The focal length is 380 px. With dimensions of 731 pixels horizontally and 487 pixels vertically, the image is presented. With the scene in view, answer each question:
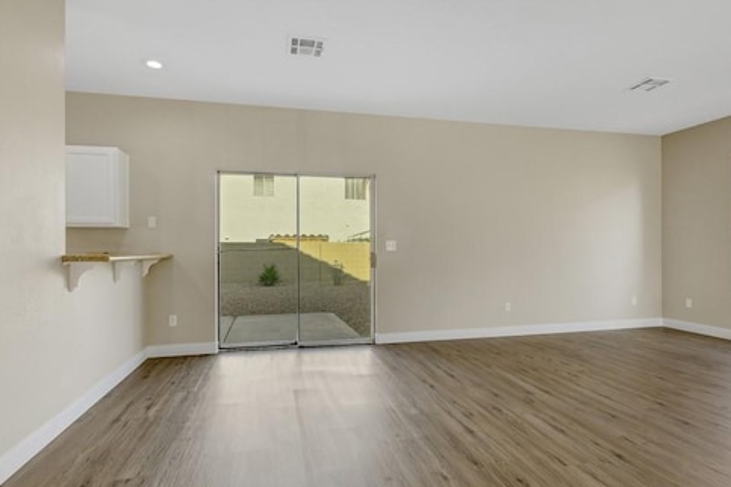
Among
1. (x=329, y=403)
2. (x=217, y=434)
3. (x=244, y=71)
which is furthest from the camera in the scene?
(x=244, y=71)

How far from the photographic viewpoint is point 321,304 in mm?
4680

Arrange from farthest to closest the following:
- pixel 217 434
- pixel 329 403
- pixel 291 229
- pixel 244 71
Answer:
pixel 291 229 > pixel 244 71 > pixel 329 403 > pixel 217 434

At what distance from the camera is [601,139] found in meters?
5.46

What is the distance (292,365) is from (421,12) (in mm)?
3220

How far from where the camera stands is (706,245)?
5085 millimetres

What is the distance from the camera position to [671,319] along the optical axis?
5.51 meters

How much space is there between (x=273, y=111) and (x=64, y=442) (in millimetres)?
3521

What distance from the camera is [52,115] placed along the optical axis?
92.1 inches

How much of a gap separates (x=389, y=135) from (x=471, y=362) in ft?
9.16

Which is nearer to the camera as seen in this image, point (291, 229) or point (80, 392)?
point (80, 392)

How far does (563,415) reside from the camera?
260cm

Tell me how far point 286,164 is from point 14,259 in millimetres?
2825

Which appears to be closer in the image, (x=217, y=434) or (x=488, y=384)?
(x=217, y=434)

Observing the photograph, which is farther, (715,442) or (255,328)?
(255,328)

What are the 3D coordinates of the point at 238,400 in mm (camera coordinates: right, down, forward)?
(-970, 1199, 2901)

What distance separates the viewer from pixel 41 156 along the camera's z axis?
2.21 meters

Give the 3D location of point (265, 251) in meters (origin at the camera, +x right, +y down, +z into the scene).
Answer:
(-1.17, 0.11, 4.48)

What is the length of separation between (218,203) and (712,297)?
20.7 ft

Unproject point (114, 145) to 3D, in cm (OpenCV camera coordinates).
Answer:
(-261, -101, 400)

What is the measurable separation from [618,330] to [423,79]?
4402mm

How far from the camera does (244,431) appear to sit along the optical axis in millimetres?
2372

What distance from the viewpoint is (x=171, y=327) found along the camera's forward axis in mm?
4111
